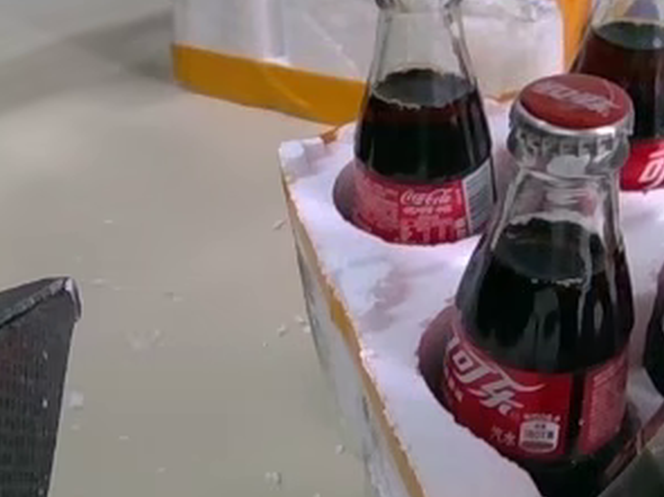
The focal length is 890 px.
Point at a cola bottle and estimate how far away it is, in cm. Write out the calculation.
Position in the image: (536, 356)
Opposite edges: (463, 282), (631, 297)
Apparent size = √((631 − 463)² + (297 − 282)²) = 169 px
True size ≈ 4.3 cm
Distance from the camera = focal length × true size ÷ apparent size = 890 × 4.3 ÷ 169 = 22.6 cm
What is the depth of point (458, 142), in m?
0.300
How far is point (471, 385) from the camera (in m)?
0.248
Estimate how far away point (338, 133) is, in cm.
36.0
